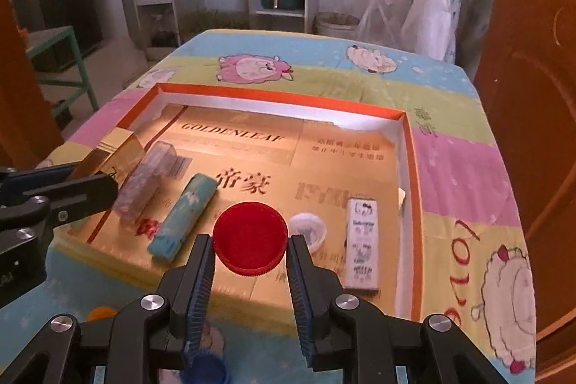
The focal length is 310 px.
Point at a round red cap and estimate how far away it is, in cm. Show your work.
Position in the image: (250, 234)
Edge pixels: (248, 276), (251, 202)
Apparent span = √((251 - 248)² + (276 - 202)²) = 74 px
Actual span ≈ 3.1 cm
Depth = focal length × actual span / apparent span = 310 × 3.1 / 74 = 13.0 cm
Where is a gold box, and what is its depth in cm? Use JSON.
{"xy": [119, 147], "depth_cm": 15.2}
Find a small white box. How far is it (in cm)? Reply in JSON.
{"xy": [363, 244], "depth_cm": 21.0}
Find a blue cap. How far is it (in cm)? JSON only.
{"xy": [206, 373], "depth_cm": 15.6}
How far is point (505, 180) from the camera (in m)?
0.261
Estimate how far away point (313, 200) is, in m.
0.254
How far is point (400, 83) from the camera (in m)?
0.413
